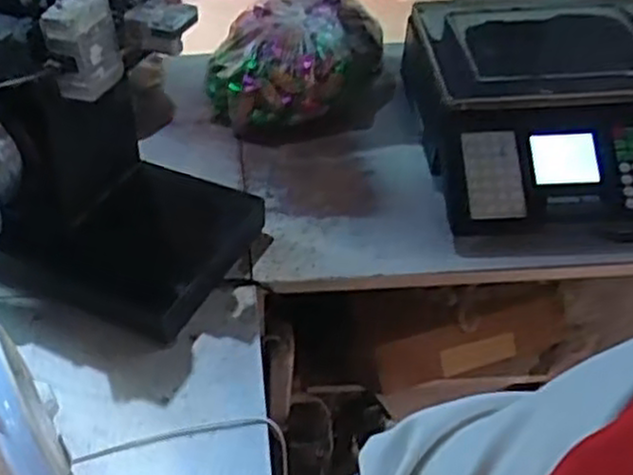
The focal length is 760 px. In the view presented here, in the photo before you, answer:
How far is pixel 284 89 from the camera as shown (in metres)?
1.18

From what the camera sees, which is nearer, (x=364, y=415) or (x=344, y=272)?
(x=344, y=272)

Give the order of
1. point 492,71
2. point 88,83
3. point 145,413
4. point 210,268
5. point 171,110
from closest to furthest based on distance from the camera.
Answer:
point 88,83, point 145,413, point 210,268, point 492,71, point 171,110

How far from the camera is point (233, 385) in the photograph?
33.94 inches

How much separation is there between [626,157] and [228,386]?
580 mm

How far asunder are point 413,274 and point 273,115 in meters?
0.37

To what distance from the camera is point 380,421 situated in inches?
53.72

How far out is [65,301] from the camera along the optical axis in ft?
2.93

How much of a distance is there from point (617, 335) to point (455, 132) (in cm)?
47.2

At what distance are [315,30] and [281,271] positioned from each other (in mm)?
422

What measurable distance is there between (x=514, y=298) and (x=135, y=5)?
75.8cm

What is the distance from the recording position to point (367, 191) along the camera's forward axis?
3.709 feet

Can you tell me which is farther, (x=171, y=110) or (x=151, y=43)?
(x=171, y=110)

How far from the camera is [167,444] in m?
0.79

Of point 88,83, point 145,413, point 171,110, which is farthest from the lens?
point 171,110

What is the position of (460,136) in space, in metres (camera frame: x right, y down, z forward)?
(0.184, -0.133, 1.036)

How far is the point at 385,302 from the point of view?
3.975ft

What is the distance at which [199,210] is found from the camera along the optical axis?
3.283ft

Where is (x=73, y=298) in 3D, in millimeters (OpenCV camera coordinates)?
(-293, 73, 881)

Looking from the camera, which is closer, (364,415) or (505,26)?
(505,26)

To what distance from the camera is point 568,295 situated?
1.25 meters

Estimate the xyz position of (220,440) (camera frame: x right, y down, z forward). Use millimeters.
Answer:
(-104, 217, 800)

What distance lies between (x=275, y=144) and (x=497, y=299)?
42.8 centimetres
